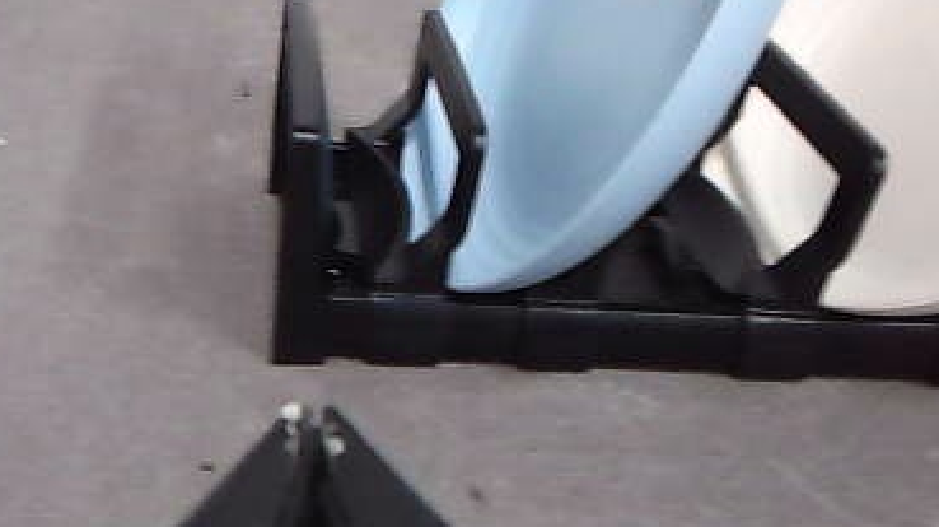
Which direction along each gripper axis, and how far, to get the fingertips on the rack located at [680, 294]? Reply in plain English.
Using the gripper's own axes, the move from the fingertips to the rack located at [680, 294] is 12.1cm right, 8.6cm down and 23.2cm forward.
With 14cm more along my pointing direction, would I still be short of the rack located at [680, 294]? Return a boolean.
true
